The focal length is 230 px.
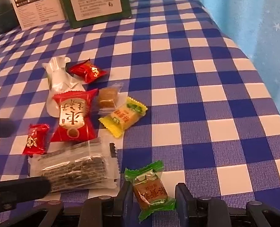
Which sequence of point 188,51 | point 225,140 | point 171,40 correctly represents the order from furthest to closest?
point 171,40, point 188,51, point 225,140

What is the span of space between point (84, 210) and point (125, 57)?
0.268 meters

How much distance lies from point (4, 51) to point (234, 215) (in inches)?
20.86

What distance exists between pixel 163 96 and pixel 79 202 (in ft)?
0.475

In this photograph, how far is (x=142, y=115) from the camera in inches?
9.32

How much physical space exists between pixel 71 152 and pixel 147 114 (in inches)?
3.54

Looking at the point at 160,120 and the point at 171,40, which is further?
the point at 171,40

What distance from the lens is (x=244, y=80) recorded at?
260 mm

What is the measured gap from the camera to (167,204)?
0.134 meters

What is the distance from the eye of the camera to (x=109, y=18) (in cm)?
42.6

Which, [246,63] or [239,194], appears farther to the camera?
[246,63]

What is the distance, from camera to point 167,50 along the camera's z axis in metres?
0.321

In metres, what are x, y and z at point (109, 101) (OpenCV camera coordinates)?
(-0.033, -0.013, 0.252)

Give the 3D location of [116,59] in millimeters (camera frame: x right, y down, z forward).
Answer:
(-33, -78, 324)

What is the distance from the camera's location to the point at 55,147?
23.1cm

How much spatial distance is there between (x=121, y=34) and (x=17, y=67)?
19.3 cm

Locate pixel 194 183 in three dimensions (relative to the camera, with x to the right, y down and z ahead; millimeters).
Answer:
(45, 58, 181)

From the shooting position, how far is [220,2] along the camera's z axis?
0.652 meters

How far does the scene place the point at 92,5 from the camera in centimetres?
40.3

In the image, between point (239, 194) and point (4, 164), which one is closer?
point (239, 194)

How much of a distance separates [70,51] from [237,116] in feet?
0.918

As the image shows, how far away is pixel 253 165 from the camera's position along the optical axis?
18.1 cm

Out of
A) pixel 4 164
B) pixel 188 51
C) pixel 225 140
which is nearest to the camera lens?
pixel 225 140
